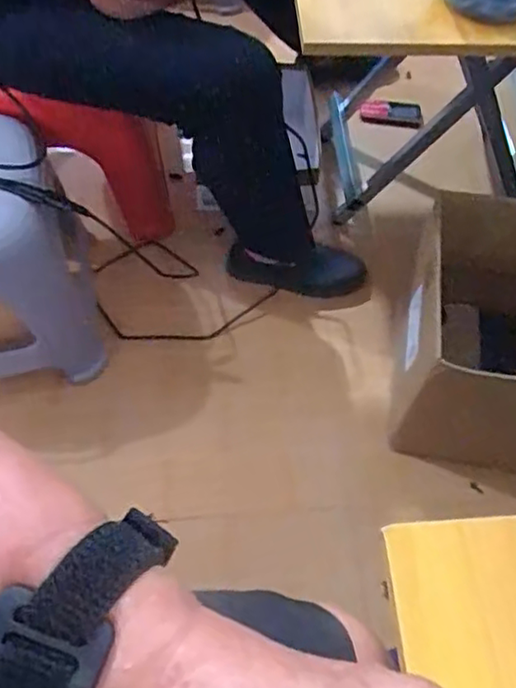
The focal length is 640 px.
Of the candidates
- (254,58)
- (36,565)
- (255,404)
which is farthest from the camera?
(255,404)

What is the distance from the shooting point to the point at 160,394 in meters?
1.00

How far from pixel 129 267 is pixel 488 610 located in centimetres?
86.0

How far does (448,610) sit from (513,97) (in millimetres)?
1261

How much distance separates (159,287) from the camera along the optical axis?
1066 mm

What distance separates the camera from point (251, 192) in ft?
3.68

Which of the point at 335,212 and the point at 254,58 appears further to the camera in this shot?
the point at 335,212

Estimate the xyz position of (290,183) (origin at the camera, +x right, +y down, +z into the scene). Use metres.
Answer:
(0.057, -0.279, 1.084)

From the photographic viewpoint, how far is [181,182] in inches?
47.99

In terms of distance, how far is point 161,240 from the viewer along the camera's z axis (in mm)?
1140

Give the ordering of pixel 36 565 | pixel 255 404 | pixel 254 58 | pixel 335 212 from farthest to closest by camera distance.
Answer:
pixel 335 212 > pixel 255 404 > pixel 254 58 > pixel 36 565

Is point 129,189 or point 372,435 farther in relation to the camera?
point 129,189

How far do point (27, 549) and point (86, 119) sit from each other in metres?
0.87

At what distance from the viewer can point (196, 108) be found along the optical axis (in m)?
0.98

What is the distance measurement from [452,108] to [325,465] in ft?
1.91

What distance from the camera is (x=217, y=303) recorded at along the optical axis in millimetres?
1073

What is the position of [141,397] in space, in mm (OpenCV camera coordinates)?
(-177, 79, 997)

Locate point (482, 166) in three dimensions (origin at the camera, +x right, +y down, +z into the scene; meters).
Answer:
(0.413, -0.326, 1.132)

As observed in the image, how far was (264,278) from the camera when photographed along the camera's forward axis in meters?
1.09

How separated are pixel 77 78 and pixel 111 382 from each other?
1.533 feet

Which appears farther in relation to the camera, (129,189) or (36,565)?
(129,189)

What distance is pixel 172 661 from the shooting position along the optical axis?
0.640 ft
